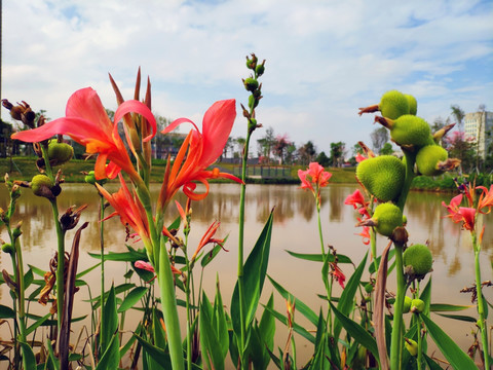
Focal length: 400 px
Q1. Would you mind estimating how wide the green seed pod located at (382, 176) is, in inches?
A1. 1.0 in.

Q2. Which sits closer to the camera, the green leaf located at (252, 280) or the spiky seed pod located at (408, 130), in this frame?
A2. The spiky seed pod.

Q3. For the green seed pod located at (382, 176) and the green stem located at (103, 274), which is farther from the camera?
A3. The green stem.

